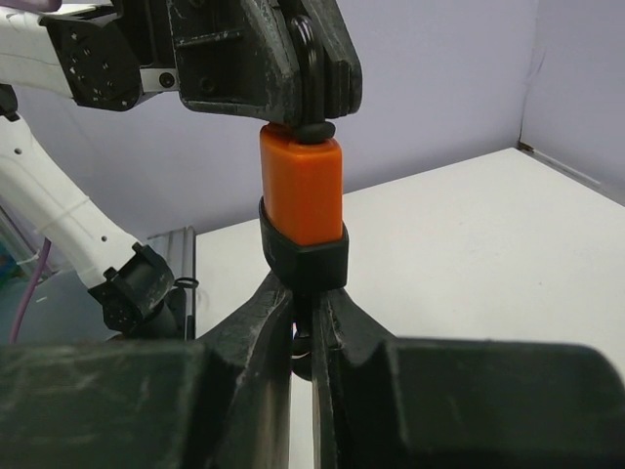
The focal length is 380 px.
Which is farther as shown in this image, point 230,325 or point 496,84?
point 496,84

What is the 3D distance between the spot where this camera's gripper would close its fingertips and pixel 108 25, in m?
0.197

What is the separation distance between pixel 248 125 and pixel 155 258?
335 millimetres

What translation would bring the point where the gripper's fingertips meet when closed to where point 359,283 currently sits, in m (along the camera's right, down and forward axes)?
(0.076, 0.059, 0.421)

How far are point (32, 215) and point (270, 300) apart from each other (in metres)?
0.415

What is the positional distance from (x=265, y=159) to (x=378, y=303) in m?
0.451

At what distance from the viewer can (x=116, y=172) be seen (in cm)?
70.2

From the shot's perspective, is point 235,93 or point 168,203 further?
point 168,203

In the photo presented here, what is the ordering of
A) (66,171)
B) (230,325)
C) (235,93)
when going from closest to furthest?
(230,325)
(235,93)
(66,171)

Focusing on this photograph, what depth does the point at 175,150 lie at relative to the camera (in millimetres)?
705

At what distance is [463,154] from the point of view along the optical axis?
85.0 centimetres

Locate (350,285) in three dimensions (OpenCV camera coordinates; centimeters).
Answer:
(6.0, 8.1, 57.2)

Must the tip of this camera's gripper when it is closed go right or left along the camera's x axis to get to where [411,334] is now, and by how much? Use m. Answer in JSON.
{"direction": "right", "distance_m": 0.129}

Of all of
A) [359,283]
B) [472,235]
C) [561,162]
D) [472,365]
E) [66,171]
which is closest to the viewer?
[472,365]

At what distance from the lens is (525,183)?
0.704 meters

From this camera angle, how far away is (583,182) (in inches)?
27.47

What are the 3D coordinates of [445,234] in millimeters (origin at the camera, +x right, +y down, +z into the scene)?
(222, 6, 626)

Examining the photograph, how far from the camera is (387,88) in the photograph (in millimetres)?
730

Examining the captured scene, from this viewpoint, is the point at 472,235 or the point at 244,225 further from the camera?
the point at 244,225

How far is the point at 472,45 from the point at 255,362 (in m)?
0.820

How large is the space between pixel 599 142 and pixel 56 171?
82.8cm

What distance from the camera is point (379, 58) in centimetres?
69.6

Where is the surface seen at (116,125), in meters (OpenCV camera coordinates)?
(-0.334, -0.183, 0.658)

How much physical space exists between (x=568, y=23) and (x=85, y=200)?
0.806m

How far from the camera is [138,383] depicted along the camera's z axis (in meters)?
0.031

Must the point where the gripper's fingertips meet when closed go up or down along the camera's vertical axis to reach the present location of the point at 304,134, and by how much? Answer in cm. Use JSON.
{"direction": "up", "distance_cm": 4.4}

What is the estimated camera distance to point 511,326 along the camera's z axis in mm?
464
